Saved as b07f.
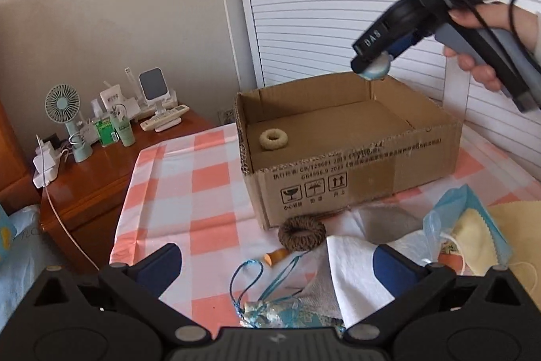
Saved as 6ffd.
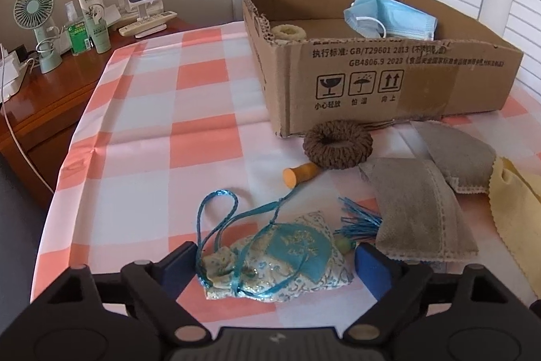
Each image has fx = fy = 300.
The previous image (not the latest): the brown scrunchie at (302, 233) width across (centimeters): 4.9
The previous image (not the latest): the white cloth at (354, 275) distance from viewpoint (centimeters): 21.5
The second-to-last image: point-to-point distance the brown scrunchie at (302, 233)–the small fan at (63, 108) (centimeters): 68.9
